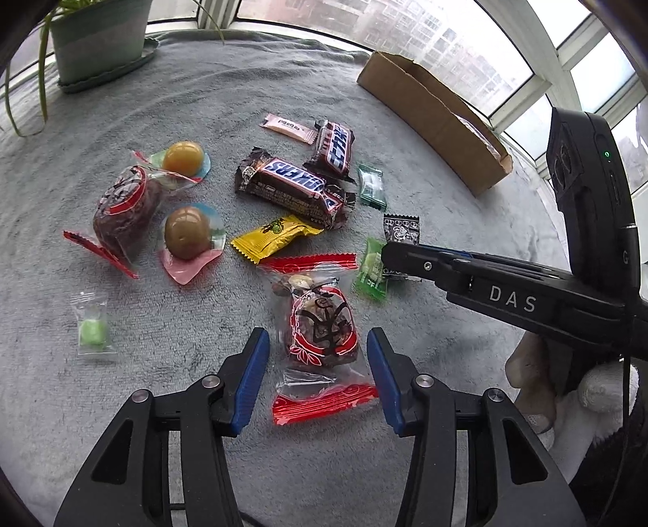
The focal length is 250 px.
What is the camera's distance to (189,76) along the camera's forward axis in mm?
177

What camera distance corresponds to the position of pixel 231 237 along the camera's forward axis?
0.135 metres

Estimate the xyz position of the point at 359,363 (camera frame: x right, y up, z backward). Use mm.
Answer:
(23, -53, -132)

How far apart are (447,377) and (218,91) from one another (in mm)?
318

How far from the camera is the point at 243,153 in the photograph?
0.528 feet

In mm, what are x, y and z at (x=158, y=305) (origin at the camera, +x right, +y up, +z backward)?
(-81, -18, -106)

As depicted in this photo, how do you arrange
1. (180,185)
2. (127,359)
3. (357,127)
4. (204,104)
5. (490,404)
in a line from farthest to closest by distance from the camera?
(357,127)
(204,104)
(180,185)
(127,359)
(490,404)

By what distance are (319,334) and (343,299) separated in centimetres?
2.0

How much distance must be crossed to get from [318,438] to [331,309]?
0.071 m

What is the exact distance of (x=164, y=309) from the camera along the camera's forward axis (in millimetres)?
106

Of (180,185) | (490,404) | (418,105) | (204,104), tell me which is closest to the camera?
(490,404)

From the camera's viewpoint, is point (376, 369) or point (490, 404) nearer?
point (490, 404)

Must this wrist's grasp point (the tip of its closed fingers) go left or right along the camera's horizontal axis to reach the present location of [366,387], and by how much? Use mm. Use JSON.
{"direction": "right", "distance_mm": 23}

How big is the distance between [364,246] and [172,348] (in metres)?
0.134

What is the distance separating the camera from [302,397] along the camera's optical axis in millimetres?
101

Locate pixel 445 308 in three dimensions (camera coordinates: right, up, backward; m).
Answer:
(0.100, -0.030, -0.177)

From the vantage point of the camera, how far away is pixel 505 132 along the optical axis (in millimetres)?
682

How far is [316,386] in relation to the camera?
4.06 inches

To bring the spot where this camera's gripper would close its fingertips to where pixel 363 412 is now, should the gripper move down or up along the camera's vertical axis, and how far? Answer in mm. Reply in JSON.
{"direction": "down", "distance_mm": 46}

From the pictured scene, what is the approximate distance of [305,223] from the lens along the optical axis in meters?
0.154

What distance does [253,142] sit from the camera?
0.169m

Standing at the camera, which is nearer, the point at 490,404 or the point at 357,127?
the point at 490,404

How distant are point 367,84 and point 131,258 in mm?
358

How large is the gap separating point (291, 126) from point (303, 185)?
0.081m

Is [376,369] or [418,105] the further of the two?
[418,105]

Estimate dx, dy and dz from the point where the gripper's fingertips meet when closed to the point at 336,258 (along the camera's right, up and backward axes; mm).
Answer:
(10, 41, -2)

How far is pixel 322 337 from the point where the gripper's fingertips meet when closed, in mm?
25
